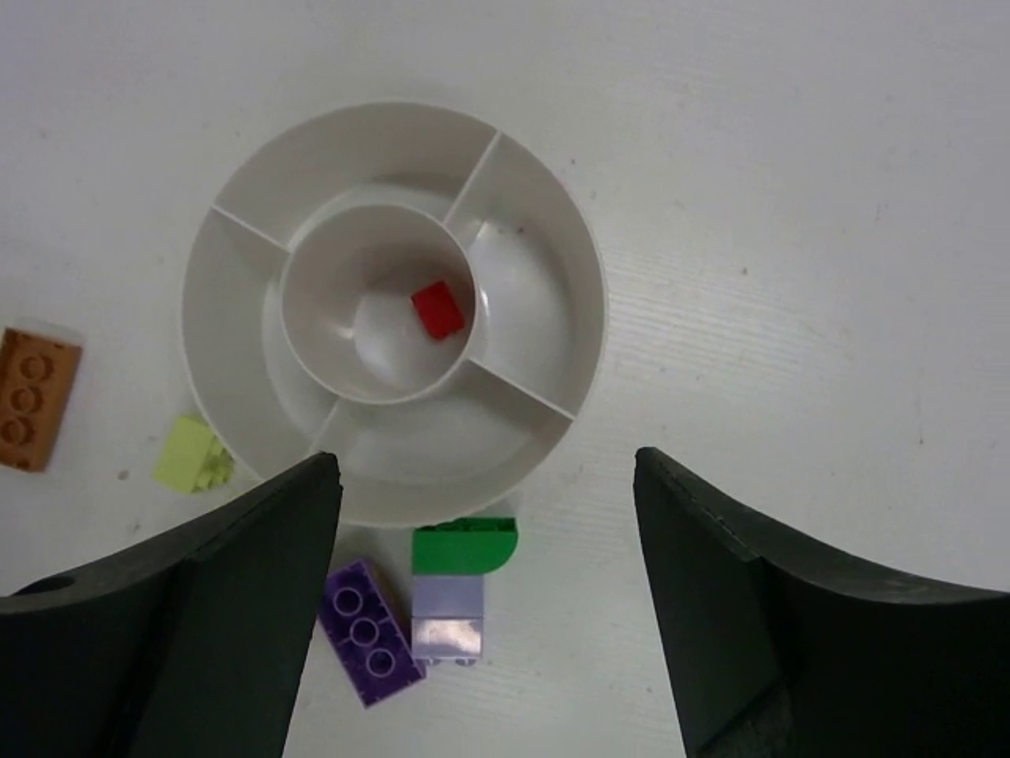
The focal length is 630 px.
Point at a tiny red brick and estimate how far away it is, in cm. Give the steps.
Pixel: (439, 315)
Opposite edges: (426, 287), (449, 334)
Size in the image = sqrt((449 - 426)^2 + (334 - 287)^2) = 52 px
True size: about 2.2 cm
Distance = focal length * true size / size in the image = 630 * 2.2 / 52 = 26.7 cm
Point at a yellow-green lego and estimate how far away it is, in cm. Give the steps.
Pixel: (194, 465)
Opposite edges: (166, 444), (230, 476)
Size in the image = sqrt((230 - 166)^2 + (476 - 444)^2) = 72 px
True size: about 3.4 cm
Distance = focal length * true size / size in the image = 630 * 3.4 / 72 = 29.8 cm
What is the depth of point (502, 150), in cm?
22.0
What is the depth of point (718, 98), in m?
0.312
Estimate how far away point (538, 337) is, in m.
0.307
